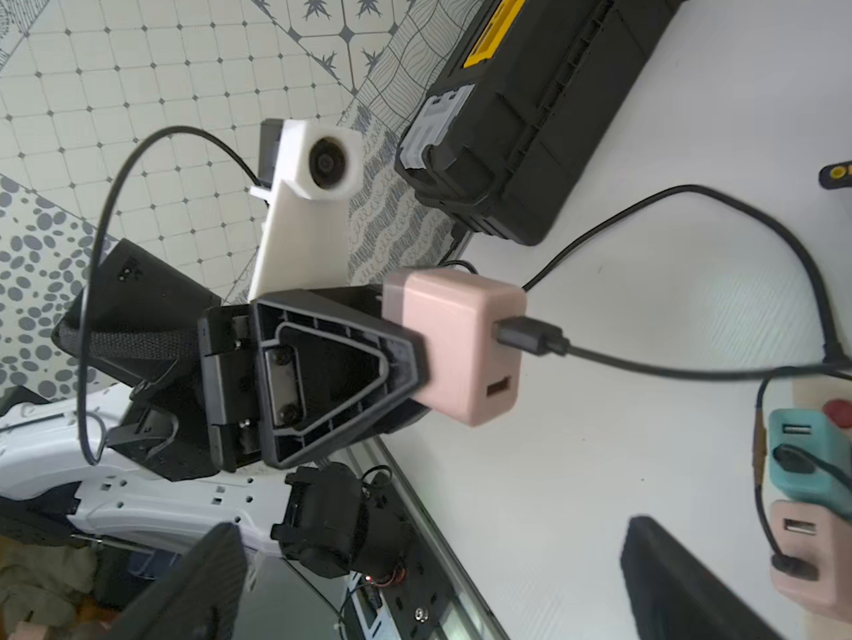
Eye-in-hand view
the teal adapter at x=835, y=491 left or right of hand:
right
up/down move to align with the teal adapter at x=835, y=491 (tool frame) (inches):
down 3.7
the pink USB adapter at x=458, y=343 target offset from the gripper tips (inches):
right 0.3, then up 0.7, then forward 1.9
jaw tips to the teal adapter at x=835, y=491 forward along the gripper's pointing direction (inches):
3.7
